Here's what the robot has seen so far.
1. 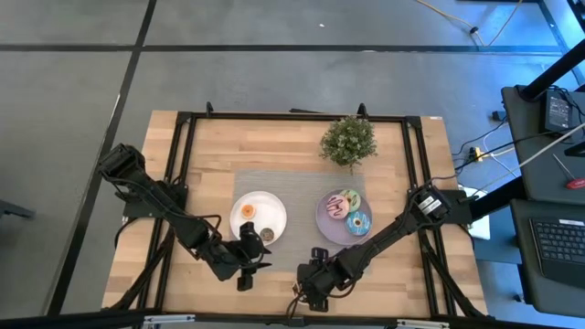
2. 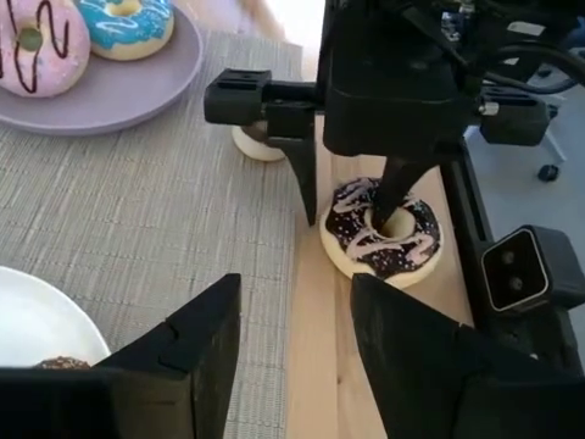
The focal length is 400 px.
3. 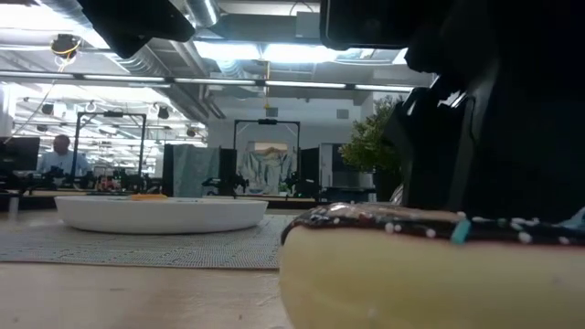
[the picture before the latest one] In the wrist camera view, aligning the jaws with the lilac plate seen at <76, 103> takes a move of 0.148m to the left and 0.038m up.
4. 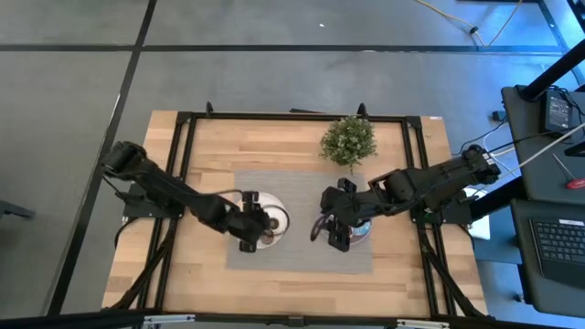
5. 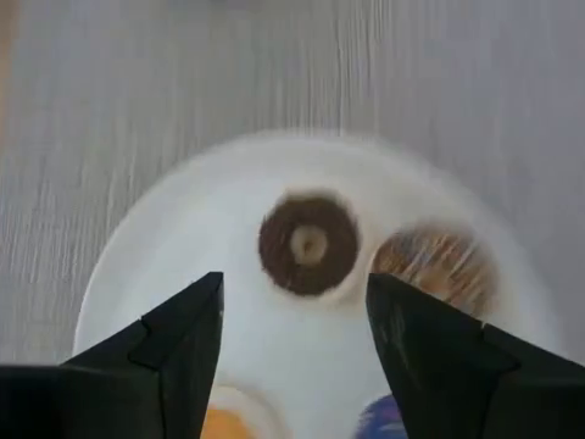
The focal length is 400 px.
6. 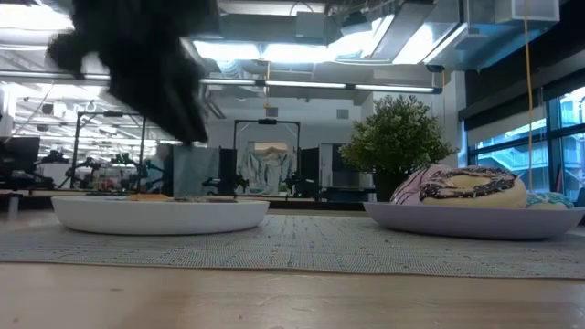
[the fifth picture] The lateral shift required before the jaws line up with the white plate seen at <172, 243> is 0.048m to the left.
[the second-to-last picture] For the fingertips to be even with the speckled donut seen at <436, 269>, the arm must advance 0.033m.
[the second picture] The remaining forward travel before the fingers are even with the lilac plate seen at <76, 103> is 0.227m.
